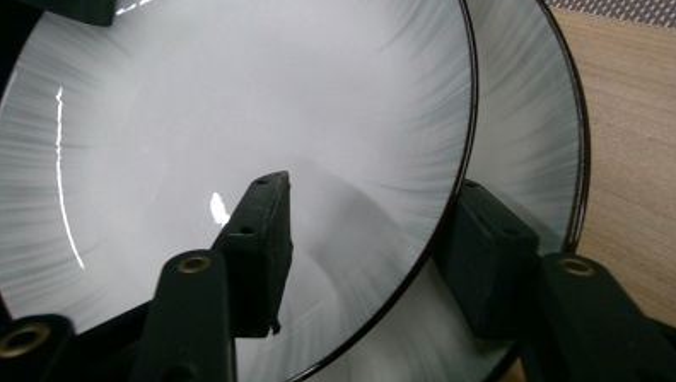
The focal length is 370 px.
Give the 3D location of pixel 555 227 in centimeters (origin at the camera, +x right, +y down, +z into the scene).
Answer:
(4.5, 0.8, 7.7)

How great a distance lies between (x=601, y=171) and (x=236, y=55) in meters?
0.140

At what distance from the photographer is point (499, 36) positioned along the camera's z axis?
0.092 metres

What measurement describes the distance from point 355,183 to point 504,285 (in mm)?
57

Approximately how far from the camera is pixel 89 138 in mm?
176

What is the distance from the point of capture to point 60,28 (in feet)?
0.546

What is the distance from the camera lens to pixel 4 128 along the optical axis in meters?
0.167

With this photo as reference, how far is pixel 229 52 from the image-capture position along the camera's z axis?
0.519ft

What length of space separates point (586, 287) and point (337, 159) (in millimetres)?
79

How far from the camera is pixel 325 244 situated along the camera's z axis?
0.375 feet

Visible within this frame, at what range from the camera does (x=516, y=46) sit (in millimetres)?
92

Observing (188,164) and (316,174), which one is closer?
(316,174)

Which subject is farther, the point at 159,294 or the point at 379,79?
the point at 379,79

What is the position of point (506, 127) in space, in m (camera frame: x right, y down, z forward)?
(0.041, -0.016, 0.091)

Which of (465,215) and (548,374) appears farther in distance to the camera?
(465,215)

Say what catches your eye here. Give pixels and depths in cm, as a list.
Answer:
- bottom plate (543,147): 8.2 cm

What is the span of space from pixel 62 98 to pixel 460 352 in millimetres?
200

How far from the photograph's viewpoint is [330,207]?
0.119m
